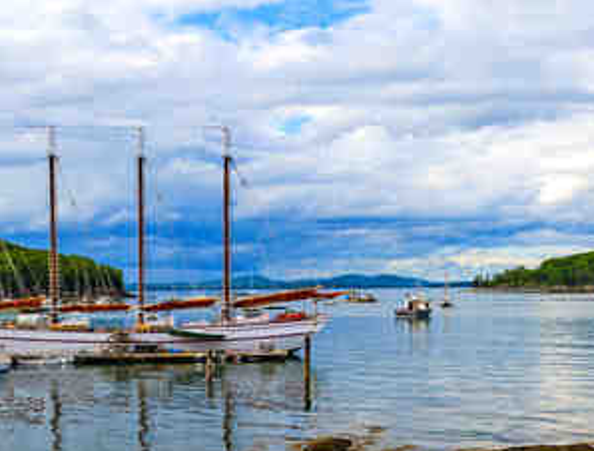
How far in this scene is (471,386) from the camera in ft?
172

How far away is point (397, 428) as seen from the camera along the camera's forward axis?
35757mm

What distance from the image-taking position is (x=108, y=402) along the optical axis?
4343 cm

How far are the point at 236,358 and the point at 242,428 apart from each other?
116 ft

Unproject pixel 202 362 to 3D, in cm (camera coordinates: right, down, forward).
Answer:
(-763, 1104, 6633)

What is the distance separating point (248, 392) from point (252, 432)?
1551 centimetres

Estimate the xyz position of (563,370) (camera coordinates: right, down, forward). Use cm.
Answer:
(1905, 1061, 6232)

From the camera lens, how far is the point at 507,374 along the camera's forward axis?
5949cm

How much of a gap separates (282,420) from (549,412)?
13233 millimetres

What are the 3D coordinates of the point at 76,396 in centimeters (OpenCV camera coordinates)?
(-1259, 973, 4597)

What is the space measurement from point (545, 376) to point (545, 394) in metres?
10.1

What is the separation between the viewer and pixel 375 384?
179ft

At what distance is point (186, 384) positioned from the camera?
52.7m

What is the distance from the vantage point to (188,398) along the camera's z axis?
4578cm

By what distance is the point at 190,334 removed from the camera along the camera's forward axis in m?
74.5

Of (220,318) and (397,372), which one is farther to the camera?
(220,318)

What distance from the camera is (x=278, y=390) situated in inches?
1997

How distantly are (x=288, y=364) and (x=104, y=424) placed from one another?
3486cm

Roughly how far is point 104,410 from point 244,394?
34.6ft
